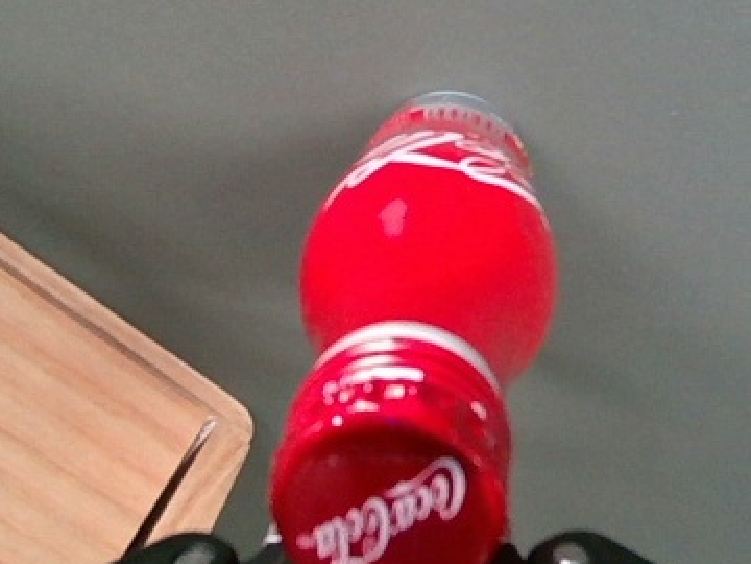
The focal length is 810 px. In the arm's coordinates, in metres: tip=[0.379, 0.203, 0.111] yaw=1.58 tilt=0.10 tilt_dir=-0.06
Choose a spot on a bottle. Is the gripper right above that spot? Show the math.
Bottle: at (428, 266)
Where the gripper would land: (421, 262)
Offset right in the picture ≈ 0.007 m
Offset up in the picture ≈ 0.044 m
Picture right, in the arm's axes = (cos(yaw), sin(yaw)) = (cos(1.58), sin(1.58)) = (-0.009, 1.000)
Picture up, in the arm's axes = (-sin(yaw), cos(yaw)) = (-1.000, -0.009)
Move = offset right · picture right + offset up · picture up = 0.007 · (-0.009, 1.000) + 0.044 · (-1.000, -0.009) = (-0.044, 0.007) m
New position = tip + move = (0.379, 0.203) + (-0.044, 0.007) = (0.335, 0.210) m
Distance to move = √((-0.044)² + 0.007²) = 0.045 m
Lined up (within 0.02 m)? 0.045 ≥ 0.02, so no
